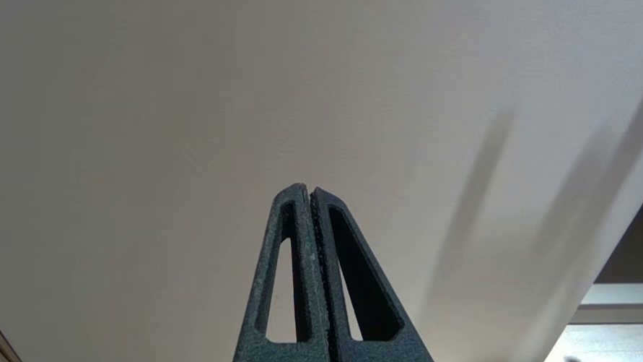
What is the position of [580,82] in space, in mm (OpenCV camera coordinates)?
(278, -105, 555)

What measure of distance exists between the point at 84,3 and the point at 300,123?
0.250 meters

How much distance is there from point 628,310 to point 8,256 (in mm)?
1128

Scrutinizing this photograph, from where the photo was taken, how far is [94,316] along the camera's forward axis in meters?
0.703

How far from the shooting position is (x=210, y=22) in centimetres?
46.6

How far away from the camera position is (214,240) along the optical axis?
0.633 m

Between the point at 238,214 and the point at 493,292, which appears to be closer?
the point at 238,214

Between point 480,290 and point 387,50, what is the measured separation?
1.409ft

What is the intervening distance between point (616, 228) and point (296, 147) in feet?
1.546

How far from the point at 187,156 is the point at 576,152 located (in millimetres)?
471

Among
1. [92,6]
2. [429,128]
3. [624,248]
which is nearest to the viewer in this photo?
[92,6]

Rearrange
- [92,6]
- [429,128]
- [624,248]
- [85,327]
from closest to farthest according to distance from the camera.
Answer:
1. [92,6]
2. [429,128]
3. [85,327]
4. [624,248]

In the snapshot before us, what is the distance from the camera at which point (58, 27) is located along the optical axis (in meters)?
0.449

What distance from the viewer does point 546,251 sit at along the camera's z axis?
715 mm

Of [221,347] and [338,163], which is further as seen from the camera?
[221,347]

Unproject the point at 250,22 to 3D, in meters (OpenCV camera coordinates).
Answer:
(-0.072, -0.155, 0.471)

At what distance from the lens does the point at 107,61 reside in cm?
47.4

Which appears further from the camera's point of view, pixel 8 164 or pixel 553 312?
pixel 553 312

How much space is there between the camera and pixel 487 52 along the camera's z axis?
0.521 metres

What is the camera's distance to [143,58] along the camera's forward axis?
0.477m

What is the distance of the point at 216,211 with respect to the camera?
0.602 m

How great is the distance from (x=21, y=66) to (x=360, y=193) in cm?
41.3

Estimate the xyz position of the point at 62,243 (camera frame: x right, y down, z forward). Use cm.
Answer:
(-36.1, 8.7, 60.8)
